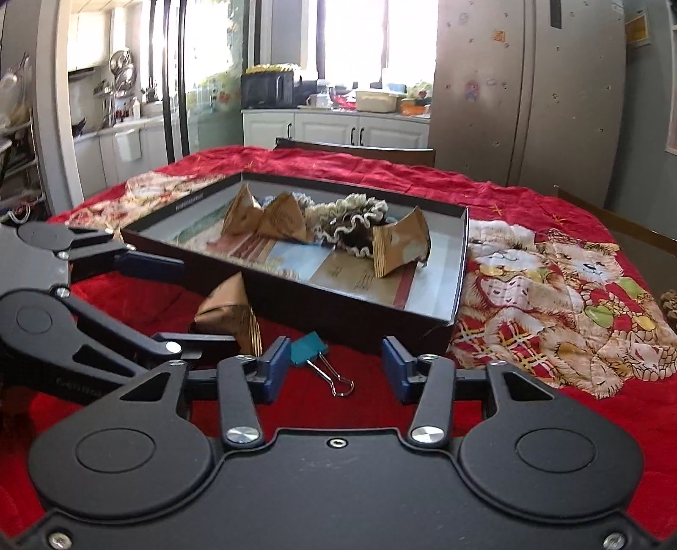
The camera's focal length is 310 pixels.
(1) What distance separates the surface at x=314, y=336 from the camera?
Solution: 206 millimetres
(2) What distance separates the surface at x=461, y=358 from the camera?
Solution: 196 millimetres
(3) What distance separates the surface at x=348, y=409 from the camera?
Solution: 167 millimetres
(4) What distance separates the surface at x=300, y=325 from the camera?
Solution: 215 millimetres
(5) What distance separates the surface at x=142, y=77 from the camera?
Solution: 2795 millimetres
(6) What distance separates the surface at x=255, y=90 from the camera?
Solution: 1958 millimetres
